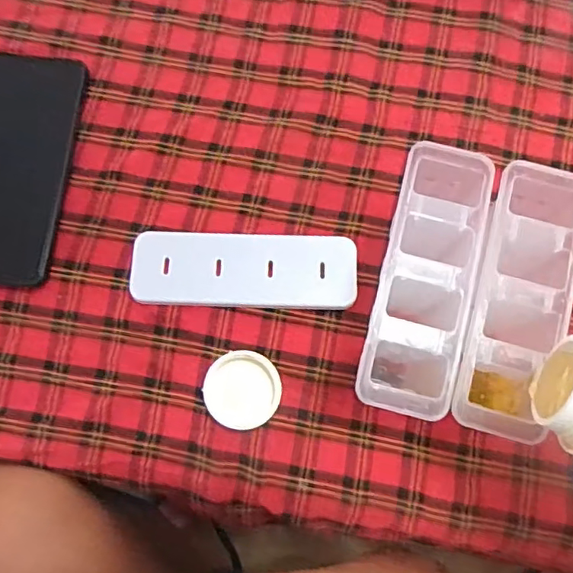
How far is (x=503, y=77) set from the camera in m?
0.396

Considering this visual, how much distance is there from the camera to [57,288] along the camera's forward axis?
0.364m

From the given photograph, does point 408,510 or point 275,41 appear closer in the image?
point 408,510

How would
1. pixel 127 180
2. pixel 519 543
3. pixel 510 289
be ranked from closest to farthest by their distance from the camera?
pixel 510 289, pixel 519 543, pixel 127 180

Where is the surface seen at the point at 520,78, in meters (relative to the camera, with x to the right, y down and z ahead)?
(0.169, -0.151, 0.396)

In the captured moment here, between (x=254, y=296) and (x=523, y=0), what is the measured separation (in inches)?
11.91

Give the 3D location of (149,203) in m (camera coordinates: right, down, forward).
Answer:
(-0.094, -0.057, 0.376)

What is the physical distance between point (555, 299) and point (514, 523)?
148 millimetres

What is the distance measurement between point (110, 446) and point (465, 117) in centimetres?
32.8

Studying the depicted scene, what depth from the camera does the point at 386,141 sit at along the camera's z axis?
38.6 centimetres

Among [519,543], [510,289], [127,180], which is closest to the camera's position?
[510,289]

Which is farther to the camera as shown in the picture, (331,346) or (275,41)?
(275,41)

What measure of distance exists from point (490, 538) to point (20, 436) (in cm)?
29.8

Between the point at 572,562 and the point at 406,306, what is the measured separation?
0.200 m

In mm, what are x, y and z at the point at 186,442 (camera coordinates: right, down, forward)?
(-62, 97, 339)

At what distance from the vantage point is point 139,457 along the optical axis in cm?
34.5

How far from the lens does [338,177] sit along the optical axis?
0.381 metres

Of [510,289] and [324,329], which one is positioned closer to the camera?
[510,289]

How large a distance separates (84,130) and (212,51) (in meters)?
0.110

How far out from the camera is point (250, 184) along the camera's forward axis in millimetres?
379

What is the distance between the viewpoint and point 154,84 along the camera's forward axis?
0.398 meters

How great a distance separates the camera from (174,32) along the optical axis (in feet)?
1.332

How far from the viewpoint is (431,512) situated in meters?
0.335
